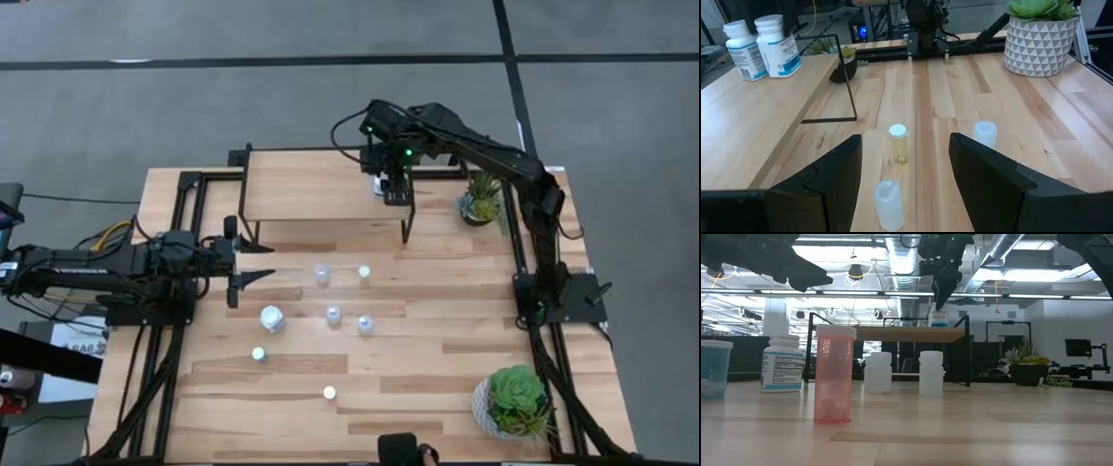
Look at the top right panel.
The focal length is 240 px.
<question>gap between jaw tips and the small yellow bottle seen at <898, 143>?
[A] 16.4 inches
[B] 9.7 inches</question>
<answer>[B]</answer>
